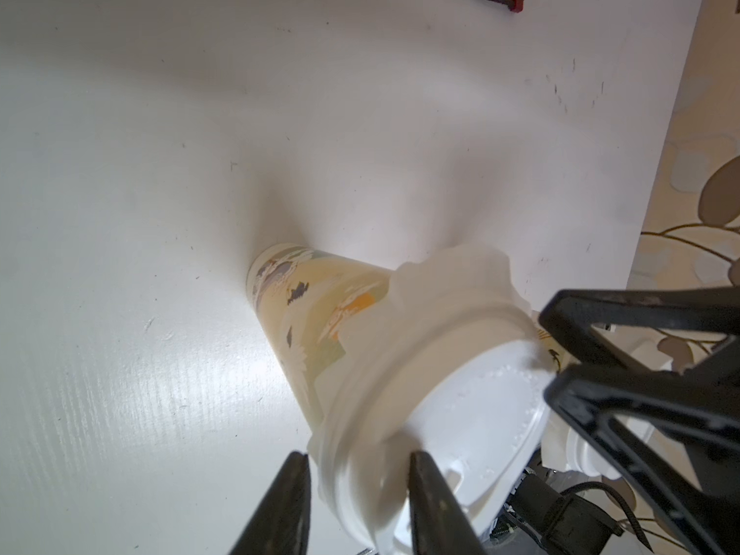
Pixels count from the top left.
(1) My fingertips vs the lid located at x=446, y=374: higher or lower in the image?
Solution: In the image, the fingertips appear lower than the lid located at x=446, y=374.
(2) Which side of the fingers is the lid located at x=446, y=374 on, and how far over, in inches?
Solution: Looks like 1.0 in to the right.
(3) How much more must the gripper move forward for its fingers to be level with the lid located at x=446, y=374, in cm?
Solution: About 1.0 cm along the axis.
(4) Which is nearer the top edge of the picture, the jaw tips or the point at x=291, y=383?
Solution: The point at x=291, y=383 is nearer the top of the picture than the jaw tips.
